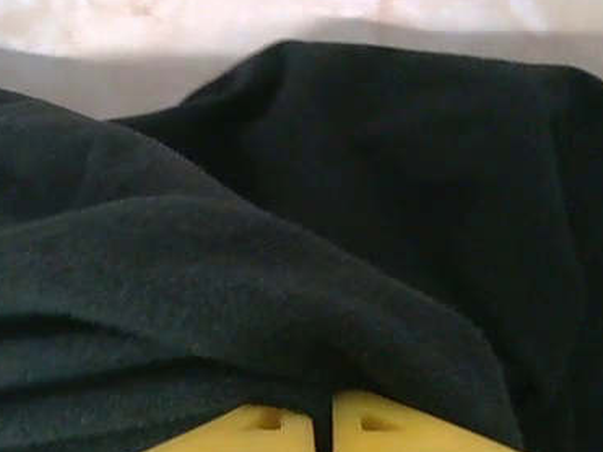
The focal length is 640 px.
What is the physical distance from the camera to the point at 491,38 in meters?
0.202

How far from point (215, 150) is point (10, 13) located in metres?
0.145

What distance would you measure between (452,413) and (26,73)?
0.248 metres

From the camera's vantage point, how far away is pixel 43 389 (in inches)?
3.86

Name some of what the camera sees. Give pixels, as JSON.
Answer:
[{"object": "t-shirt", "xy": [122, 273]}]

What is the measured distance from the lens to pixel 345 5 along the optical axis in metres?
0.222

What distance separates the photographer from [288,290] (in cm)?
8.9

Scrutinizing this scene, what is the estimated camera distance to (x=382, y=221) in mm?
184

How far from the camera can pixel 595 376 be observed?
0.167 meters

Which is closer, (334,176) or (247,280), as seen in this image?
(247,280)

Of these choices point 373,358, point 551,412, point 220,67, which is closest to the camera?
point 373,358

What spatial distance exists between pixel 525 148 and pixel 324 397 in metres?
0.118

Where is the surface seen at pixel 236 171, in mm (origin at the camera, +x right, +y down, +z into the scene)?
(-20, -17, 201)

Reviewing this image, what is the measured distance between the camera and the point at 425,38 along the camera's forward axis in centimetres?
21.0

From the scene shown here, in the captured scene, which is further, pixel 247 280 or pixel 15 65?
pixel 15 65

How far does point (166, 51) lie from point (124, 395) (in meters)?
0.181

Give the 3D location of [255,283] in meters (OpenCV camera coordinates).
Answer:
(-0.006, 0.008, 0.090)

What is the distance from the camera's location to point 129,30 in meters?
0.255
